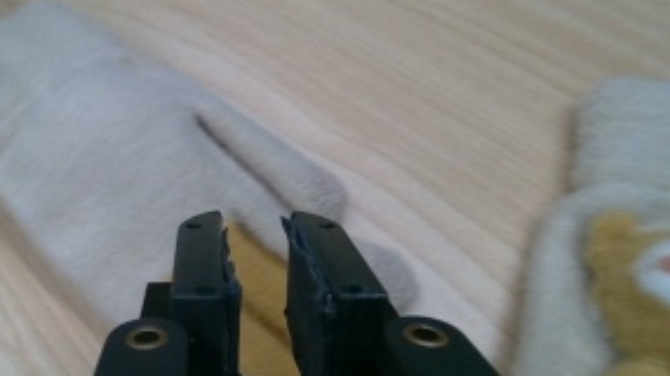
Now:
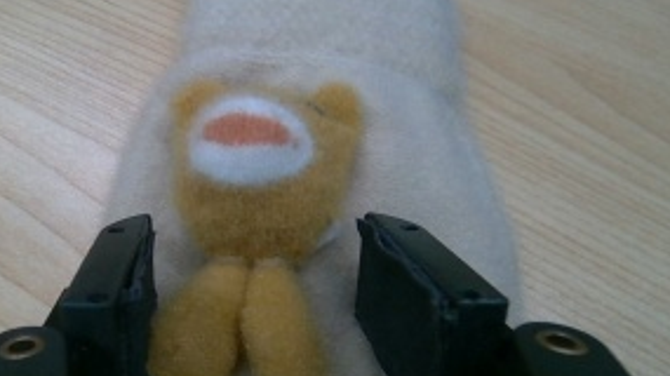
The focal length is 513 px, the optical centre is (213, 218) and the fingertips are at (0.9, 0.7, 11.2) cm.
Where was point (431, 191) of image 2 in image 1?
out of view
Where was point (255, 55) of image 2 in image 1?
[660, 196]
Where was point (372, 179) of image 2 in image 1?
out of view
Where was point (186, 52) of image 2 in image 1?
[592, 182]
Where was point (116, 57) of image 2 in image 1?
[503, 165]
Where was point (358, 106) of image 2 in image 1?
out of view
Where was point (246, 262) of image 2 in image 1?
out of view
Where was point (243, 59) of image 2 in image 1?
[648, 198]
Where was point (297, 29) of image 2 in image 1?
out of view
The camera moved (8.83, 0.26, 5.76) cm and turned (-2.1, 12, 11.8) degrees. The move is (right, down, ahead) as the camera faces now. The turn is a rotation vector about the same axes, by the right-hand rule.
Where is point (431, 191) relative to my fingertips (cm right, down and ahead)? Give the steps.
Same point in image 1: out of view, so can't triangulate
Estimated depth ≈ 10.6 cm
Right of the camera = (x − centre x) × depth / focal length = (431 − 213) × 10.6 / 513 = 4.5 cm
Down from the camera = (y − centre y) × depth / focal length = (191 − 218) × 10.6 / 513 = -0.6 cm
From the fingertips = (right, down, depth) − fingertips = (4.5, -0.6, 10.6) − (0.9, 0.7, 11.2) = (3.6, -1.3, -0.6) cm
If I closed now, would that point be between the fingertips? maybe
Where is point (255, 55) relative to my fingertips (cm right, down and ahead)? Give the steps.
Same point in image 1: (660, 196)
Lens distortion: small
With the camera's turn undone = (660, 196) rotated by (2.1, -12, -11.8) degrees = (487, 113)
Shift in x = 487 − 255 = 232 px
Pixels from centre = 487 − 213 = 274 px
Depth = (focal length × move right − pixels from centre × move ahead) / shift = (513 × 8.83 − 274 × 5.76) / 232 = (4529.79 − 1578.24) / 232 = 2951.55 / 232 = 12.7 cm
Right of the camera = (x − centre x) × depth / focal length = (255 − 213) × 12.7 / 513 = 1.0 cm
Down from the camera = (y − centre y) × depth / focal length = (55 − 218) × 12.7 / 513 = -4.0 cm
From the fingertips = (right, down, depth) − fingertips = (1.0, -4.0, 12.7) − (0.9, 0.7, 11.2) = (0.1, -4.7, 1.5) cm
If I closed now, would that point be between the fingertips? no
